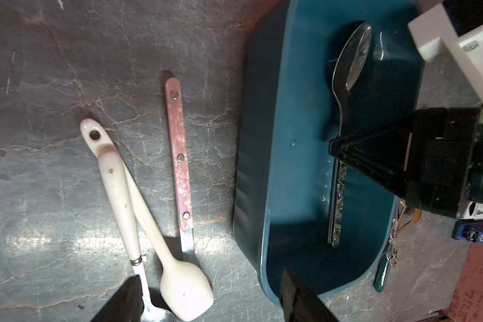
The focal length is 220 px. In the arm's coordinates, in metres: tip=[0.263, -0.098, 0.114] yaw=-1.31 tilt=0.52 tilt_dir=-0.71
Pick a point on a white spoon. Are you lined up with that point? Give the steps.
White spoon: pixel (186, 289)
Going straight down, the gripper lands at: (161, 203)
Offset right in the picture ≈ 0.012 m
Offset up in the picture ≈ -0.063 m
Picture right, in the arm's axes = (cos(yaw), sin(yaw)) = (cos(-1.31), sin(-1.31)) = (0.258, -0.966)
Picture up, in the arm's axes = (-sin(yaw), cos(yaw)) = (0.966, 0.258)
Move = offset right × picture right + offset up × picture up = 0.012 × (0.258, -0.966) + (-0.063) × (0.966, 0.258) = (-0.058, -0.028) m
Target = tip + move = (0.263, -0.098) + (-0.058, -0.028) = (0.205, -0.126) m
Length of the move = √((-0.058)² + (-0.028)²) = 0.064 m
Lined up (within 0.02 m)? 0.064 ≥ 0.02, so no
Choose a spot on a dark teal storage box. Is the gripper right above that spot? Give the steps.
Dark teal storage box: pixel (301, 32)
Going straight down, the gripper lands at: (161, 203)
Offset right in the picture ≈ 0.140 m
Offset up in the picture ≈ 0.142 m
Picture right, in the arm's axes = (cos(yaw), sin(yaw)) = (cos(-1.31), sin(-1.31)) = (0.258, -0.966)
Picture up, in the arm's axes = (-sin(yaw), cos(yaw)) = (0.966, 0.258)
Move = offset right × picture right + offset up × picture up = 0.140 × (0.258, -0.966) + 0.142 × (0.966, 0.258) = (0.173, -0.099) m
Target = tip + move = (0.263, -0.098) + (0.173, -0.099) = (0.436, -0.197) m
Length of the move = √(0.173² + (-0.099)²) = 0.199 m
Lined up (within 0.02 m)? 0.199 ≥ 0.02, so no
